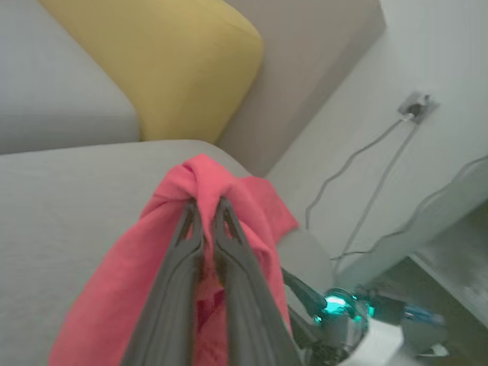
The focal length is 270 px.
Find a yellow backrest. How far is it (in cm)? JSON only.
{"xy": [172, 42], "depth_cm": 73.2}
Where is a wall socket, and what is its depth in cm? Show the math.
Pixel: (418, 105)
Endpoints: (408, 96), (427, 116)
Apparent span = √((427 − 408)² + (116 − 96)²) = 28 px
Real span ≈ 8.4 cm
Depth = focal length × real span ÷ apparent span = 270 × 8.4 ÷ 28 = 81.0 cm
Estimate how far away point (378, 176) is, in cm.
81.2
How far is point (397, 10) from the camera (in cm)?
81.0
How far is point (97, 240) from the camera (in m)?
0.345
